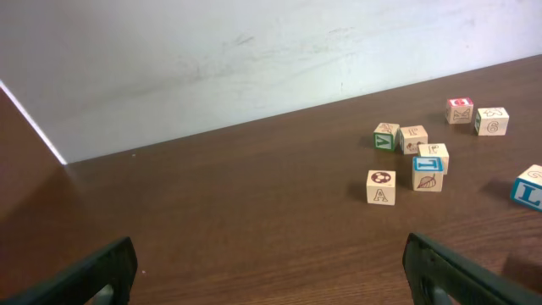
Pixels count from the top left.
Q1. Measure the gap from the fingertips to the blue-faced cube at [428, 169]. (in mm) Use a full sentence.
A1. Measured from the fingertips, the blue-faced cube at [428, 169] is 285mm away.

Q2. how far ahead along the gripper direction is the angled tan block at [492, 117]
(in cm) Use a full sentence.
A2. In the gripper's forward direction, the gap from the tips to the angled tan block at [492, 117] measures 28.7cm.

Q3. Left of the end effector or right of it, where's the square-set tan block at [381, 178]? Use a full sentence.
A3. Relative to the end effector, the square-set tan block at [381, 178] falls on the right.

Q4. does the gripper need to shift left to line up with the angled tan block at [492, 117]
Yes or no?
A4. No

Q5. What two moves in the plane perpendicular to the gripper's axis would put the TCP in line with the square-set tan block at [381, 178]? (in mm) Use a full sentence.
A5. In gripper coordinates, pointing the fingers straight at the square-set tan block at [381, 178] calls for a shift of 129mm to the right and 96mm down.

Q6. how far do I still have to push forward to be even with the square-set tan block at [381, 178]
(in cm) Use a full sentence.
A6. Projected onto the approach axis, the distance from the fingertips to the square-set tan block at [381, 178] comes to 20.5cm.

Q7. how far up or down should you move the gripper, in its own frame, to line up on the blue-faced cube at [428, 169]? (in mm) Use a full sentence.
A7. The gripper's vertical error to the blue-faced cube at [428, 169], expressed in its own frame, is 83mm down.

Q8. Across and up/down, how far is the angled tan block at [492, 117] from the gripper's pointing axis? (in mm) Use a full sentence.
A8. Aligning the claw with the angled tan block at [492, 117] in gripper coordinates takes 303mm to the right and 48mm down.

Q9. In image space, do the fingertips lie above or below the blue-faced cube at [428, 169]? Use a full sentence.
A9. The fingertips appear below the blue-faced cube at [428, 169] in the shot.

